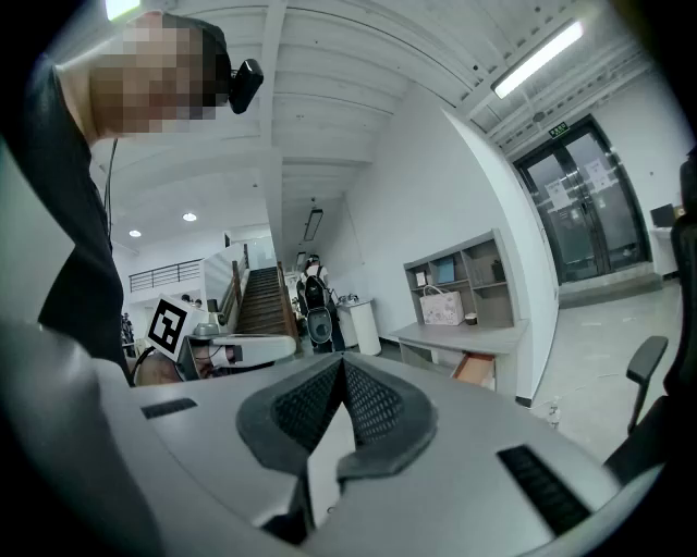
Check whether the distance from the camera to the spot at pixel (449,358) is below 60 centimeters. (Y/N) N
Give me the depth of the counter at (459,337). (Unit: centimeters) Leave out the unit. 89.0
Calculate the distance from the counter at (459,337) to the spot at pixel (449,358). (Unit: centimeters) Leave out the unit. 66.0
